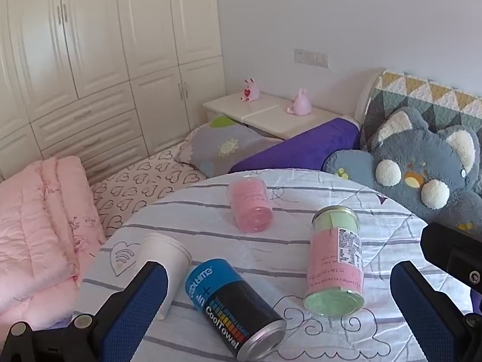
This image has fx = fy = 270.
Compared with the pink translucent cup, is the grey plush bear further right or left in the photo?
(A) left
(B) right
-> (B) right
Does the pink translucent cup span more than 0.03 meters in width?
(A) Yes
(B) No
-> (A) Yes
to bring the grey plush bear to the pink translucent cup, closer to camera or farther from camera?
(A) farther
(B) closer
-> (B) closer
